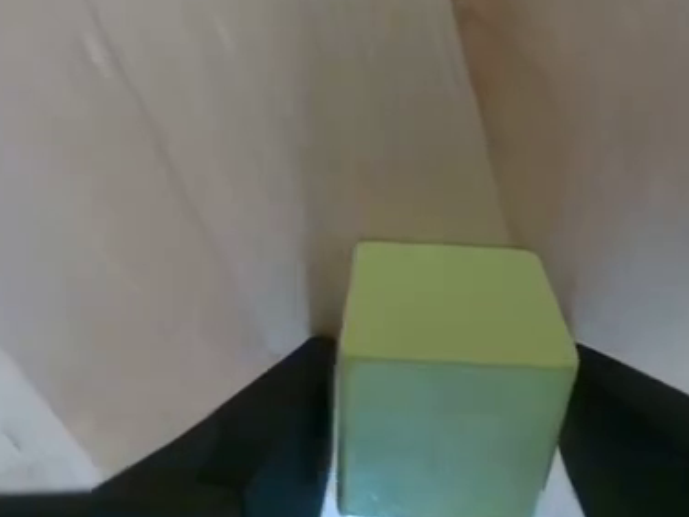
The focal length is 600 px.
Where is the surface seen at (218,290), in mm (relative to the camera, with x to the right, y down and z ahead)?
(-20, 5, 96)

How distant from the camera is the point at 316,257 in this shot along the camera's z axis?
92 mm

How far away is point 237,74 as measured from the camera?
80 millimetres

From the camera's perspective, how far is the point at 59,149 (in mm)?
87

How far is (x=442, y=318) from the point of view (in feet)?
0.27

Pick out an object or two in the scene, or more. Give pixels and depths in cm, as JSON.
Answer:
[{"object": "light green block", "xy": [449, 380], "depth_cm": 7.8}]

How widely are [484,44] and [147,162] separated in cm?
4.9

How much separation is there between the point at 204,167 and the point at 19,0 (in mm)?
30

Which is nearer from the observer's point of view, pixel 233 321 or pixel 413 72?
pixel 413 72

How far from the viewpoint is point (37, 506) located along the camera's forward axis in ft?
0.12

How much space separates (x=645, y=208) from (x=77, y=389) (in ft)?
0.32

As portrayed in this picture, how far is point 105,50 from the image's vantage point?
0.263ft

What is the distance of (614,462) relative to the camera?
3.01 inches

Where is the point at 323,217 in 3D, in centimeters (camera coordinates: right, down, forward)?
(-0.3, -0.6, 8.8)

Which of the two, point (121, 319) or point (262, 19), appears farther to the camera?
point (121, 319)

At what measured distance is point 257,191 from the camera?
87mm

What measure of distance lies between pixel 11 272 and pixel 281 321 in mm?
43
